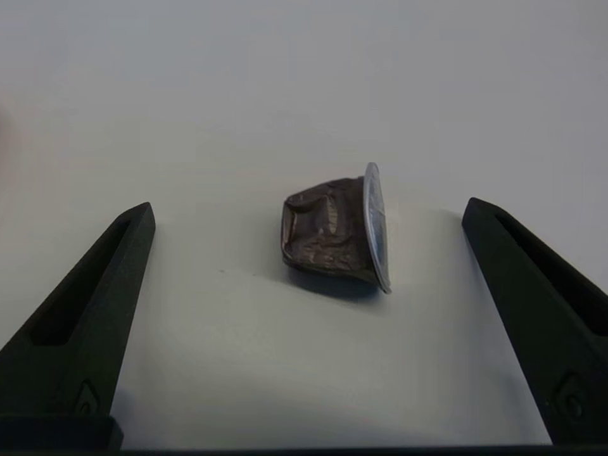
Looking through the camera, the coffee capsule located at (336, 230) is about 0.108 m away.
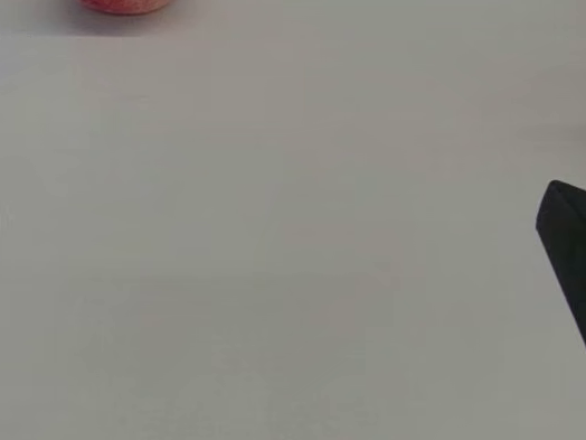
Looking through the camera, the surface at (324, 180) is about 0.288 m away.
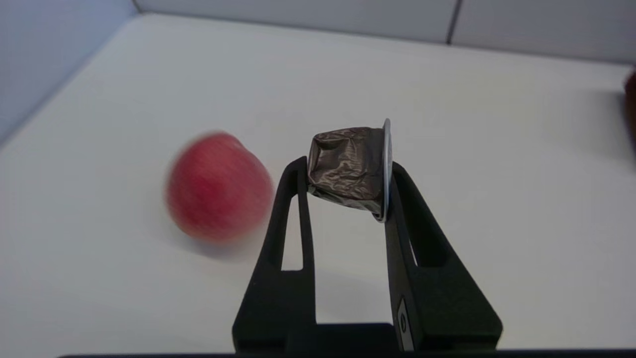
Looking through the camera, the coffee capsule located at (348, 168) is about 0.109 m away.
